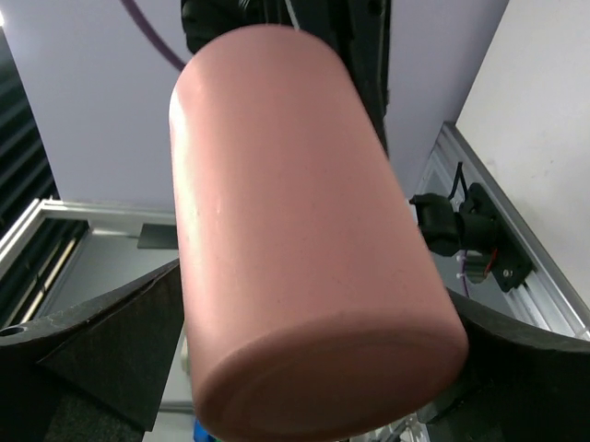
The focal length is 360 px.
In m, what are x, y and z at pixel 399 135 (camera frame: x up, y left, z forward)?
(0.185, -0.216, 0.800)

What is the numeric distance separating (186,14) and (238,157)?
20.5cm

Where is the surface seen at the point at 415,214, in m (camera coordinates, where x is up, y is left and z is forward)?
(0.008, -0.175, 0.560)

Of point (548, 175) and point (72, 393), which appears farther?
point (548, 175)

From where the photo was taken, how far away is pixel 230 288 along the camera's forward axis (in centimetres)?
7.3

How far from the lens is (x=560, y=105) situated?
0.474 m

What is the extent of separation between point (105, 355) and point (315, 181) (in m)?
0.065

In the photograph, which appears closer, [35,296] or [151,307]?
[151,307]

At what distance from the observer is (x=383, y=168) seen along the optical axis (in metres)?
0.098

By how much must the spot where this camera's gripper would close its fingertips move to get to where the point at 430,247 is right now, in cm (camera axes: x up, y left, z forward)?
(-2.4, -20.1, 40.3)

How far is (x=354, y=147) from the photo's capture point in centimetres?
9.6

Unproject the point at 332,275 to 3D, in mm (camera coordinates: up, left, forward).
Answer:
(-11, -6, 69)

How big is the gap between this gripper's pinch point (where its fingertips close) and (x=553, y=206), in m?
0.472

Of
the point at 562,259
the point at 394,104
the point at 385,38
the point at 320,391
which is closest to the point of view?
the point at 320,391

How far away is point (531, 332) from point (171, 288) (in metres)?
0.106

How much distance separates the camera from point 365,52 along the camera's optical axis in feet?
0.542

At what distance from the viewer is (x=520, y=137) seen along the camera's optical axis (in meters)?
0.549

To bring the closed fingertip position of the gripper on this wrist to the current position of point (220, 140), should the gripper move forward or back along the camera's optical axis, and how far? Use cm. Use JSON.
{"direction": "back", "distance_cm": 5.0}

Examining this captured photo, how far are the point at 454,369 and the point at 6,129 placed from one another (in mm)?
2952

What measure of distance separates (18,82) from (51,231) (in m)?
1.126

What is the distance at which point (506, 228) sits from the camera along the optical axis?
553 mm

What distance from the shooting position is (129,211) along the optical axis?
2.884ft

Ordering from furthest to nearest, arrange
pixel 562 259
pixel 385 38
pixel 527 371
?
pixel 562 259 → pixel 385 38 → pixel 527 371

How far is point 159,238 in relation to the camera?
1005 millimetres

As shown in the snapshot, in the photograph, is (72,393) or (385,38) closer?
(72,393)

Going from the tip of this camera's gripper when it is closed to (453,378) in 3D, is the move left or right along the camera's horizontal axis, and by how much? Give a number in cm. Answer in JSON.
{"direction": "right", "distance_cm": 3.9}

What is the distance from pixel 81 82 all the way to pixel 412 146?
2.276 feet
